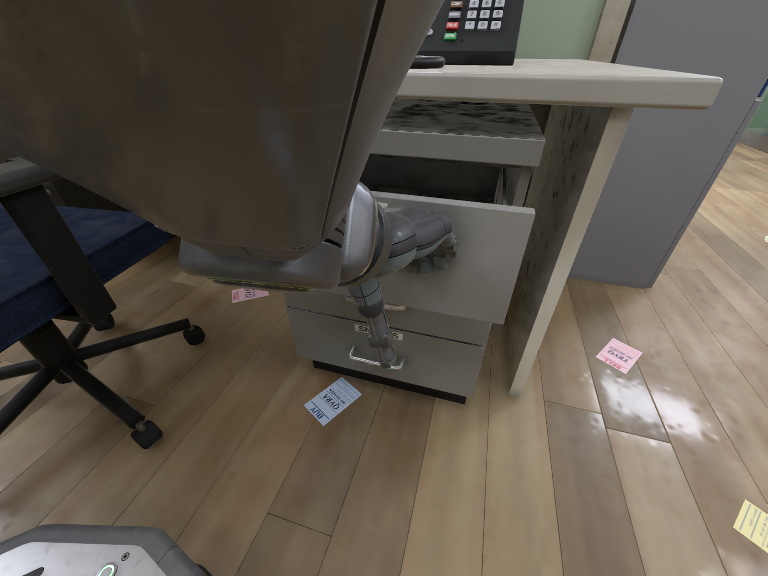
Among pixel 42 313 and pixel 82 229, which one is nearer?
pixel 42 313

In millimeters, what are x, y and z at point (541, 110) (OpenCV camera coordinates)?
(493, -556, 1031)

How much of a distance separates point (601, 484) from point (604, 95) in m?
0.763

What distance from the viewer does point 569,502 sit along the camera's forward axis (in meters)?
0.684

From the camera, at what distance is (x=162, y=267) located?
141.5 cm

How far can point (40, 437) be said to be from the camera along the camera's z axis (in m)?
0.795

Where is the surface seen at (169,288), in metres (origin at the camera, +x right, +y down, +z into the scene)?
(-0.841, 0.002, 1.291)

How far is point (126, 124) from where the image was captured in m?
0.027

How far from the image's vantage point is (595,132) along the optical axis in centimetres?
54.8

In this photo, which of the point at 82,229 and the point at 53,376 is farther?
the point at 53,376

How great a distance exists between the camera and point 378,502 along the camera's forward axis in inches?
26.91

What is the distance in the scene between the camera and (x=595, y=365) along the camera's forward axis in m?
0.982

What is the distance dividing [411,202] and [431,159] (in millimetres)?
149

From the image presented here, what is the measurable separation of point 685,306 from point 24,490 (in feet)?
6.477

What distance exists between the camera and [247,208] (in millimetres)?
53

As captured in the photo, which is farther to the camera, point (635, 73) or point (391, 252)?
point (635, 73)

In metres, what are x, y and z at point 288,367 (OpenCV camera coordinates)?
(-0.282, 0.235, 0.973)

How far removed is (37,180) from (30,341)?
0.474 meters

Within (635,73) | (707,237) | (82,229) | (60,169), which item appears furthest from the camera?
(707,237)

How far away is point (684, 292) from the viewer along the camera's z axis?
128.0 cm

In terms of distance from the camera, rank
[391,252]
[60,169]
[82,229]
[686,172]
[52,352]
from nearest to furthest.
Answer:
1. [60,169]
2. [391,252]
3. [82,229]
4. [52,352]
5. [686,172]

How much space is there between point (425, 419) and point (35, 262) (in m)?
0.873

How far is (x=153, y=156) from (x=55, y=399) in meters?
1.245
